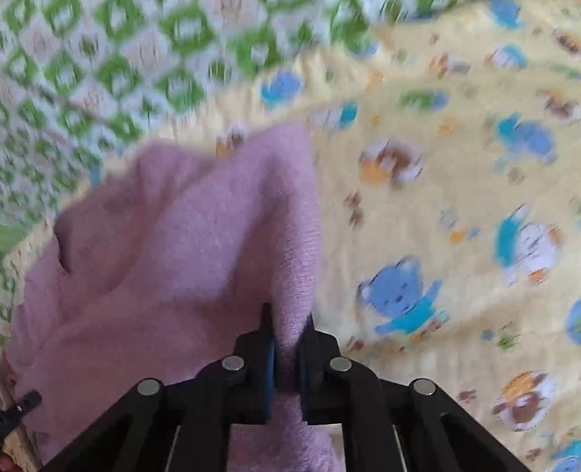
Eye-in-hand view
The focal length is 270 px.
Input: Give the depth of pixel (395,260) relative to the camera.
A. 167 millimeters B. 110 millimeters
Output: B. 110 millimeters
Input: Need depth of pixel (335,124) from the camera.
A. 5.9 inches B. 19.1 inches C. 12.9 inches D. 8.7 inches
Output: A. 5.9 inches
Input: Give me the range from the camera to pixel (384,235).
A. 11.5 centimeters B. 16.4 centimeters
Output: A. 11.5 centimeters
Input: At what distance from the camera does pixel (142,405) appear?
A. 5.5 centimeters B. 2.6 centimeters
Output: A. 5.5 centimeters
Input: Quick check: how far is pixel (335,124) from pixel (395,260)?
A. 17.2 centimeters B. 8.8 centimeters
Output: B. 8.8 centimeters
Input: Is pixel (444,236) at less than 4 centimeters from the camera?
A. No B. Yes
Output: A. No
